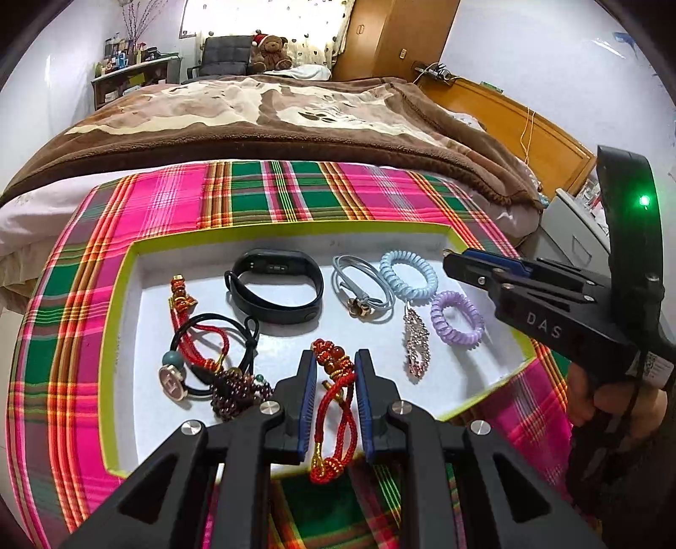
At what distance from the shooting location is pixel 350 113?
0.857m

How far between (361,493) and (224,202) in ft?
0.870

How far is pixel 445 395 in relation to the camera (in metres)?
0.155

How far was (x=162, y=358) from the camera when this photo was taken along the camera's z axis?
0.386ft

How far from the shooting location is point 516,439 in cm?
14.0

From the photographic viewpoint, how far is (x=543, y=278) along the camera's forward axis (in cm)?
14.7

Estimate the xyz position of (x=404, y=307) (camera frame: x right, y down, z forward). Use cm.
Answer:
(5.4, 1.3, 19.5)

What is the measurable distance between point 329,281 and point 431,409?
0.381 ft

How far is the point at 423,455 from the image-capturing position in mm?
55

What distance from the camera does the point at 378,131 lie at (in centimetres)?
71.1

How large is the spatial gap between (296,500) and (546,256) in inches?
40.48

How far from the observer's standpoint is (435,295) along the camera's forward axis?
210 millimetres

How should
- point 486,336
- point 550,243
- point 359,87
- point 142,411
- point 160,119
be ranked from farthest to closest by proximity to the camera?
point 359,87, point 550,243, point 160,119, point 486,336, point 142,411

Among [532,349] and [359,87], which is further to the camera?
[359,87]

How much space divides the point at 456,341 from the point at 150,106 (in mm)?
1080

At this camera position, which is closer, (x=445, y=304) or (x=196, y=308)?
(x=196, y=308)

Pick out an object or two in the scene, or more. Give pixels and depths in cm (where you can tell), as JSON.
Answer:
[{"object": "shallow tray", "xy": [126, 270], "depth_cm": 13.1}, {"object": "pink-green plaid cloth", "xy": [275, 190], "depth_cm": 26.2}, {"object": "teddy bear", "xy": [271, 53]}, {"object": "brown blanket", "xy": [296, 110], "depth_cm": 72.0}]

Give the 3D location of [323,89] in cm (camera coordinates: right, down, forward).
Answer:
(-6.1, -113.4, 114.3)
